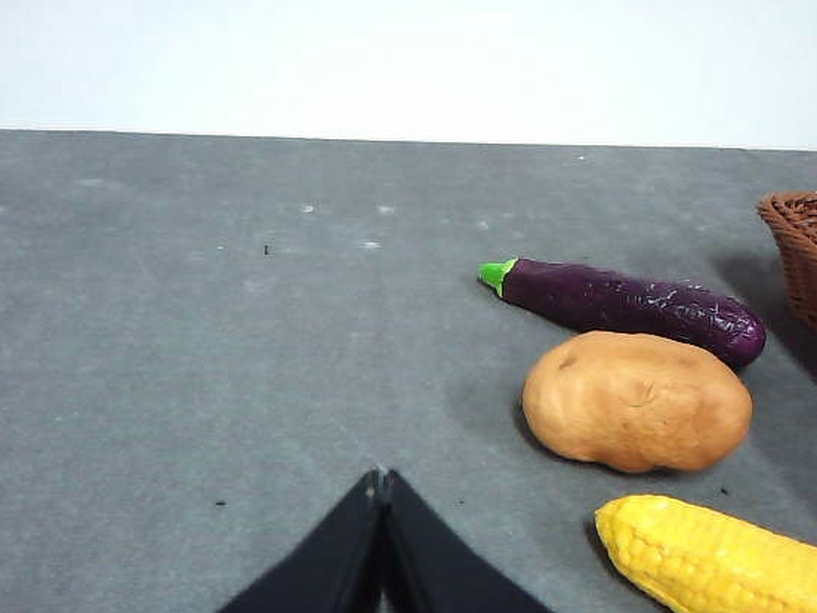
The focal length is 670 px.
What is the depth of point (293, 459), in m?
0.300
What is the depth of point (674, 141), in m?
0.746
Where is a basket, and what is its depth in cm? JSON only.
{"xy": [816, 210], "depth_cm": 44.7}
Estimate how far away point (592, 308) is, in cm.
39.3
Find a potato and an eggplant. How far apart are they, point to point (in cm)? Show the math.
Potato: at (634, 403), depth ≈ 27.8 cm
Eggplant: at (582, 296), depth ≈ 39.5 cm
Difference in the image plane ≈ 5.6 cm
Depth difference = 39.5 − 27.8 = 11.7 cm
Straight-line distance = √(difference in the image plane² + depth difference²) = √(5.6² + 11.7²) = 13.0 cm
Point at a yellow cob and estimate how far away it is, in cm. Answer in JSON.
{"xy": [714, 566], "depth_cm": 22.4}
